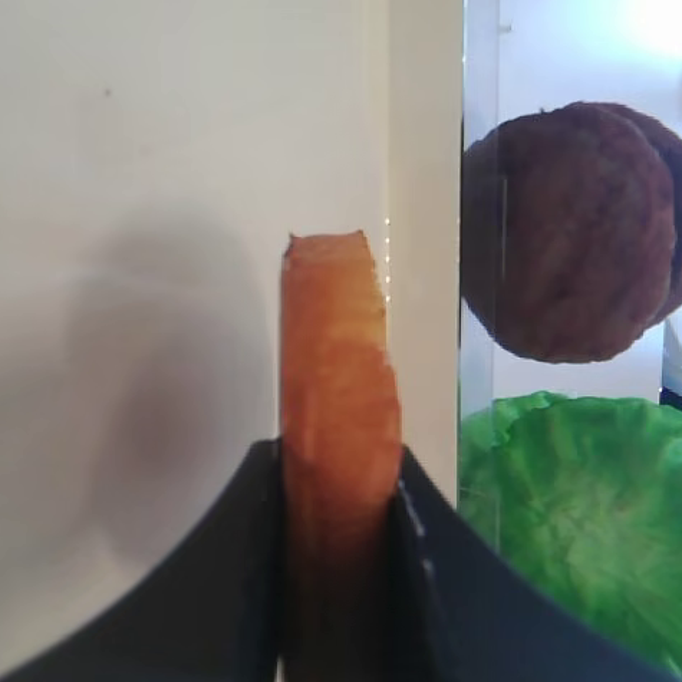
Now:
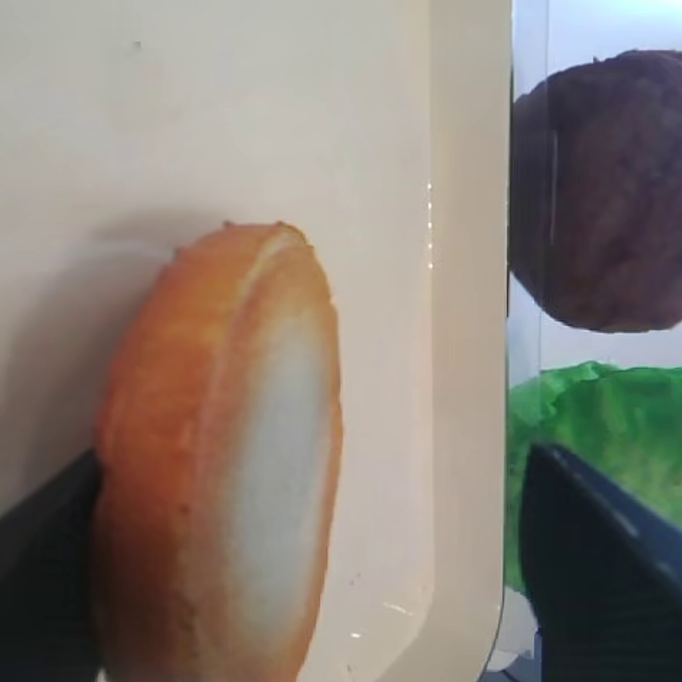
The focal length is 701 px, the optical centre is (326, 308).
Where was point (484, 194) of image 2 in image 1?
[437, 231]
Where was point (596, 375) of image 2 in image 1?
[547, 403]
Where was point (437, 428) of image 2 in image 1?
hidden
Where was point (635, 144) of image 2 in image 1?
[574, 189]
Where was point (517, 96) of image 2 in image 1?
[469, 143]
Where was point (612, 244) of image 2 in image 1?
[555, 280]
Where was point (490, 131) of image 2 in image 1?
[443, 173]
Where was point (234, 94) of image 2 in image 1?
[199, 136]
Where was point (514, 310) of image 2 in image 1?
[467, 341]
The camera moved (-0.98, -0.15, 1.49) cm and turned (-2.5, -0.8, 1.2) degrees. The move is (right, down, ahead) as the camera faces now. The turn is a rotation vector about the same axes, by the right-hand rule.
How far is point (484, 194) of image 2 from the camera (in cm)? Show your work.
In image 1: (437, 231)
Lens distortion: small
Corrected for the turn = (437, 231) rotated by (2.5, 0.8, -1.2) degrees = (446, 197)
Shift in x = 446 − 484 = -38 px
Pixels from centre = 446 − 326 = 120 px
Depth = (focal length × move right − pixels from centre × move ahead) / shift = (701 × (-0.98) − 120 × 1.49) / (-38) = (-686.98 − 178.8) / (-38) = -865.78 / (-38) = 22.8 cm
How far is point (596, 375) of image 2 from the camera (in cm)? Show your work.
In image 1: (547, 403)
Lens distortion: small
Corrected for the turn = (547, 403) rotated by (2.5, 0.8, -1.2) degrees = (558, 368)
Shift in x = 558 − 596 = -38 px
Pixels from centre = 558 − 326 = 232 px
Depth = (focal length × move right − pixels from centre × move ahead) / shift = (701 × (-0.98) − 232 × 1.49) / (-38) = (-686.98 − 345.68) / (-38) = -1032.66 / (-38) = 27.2 cm
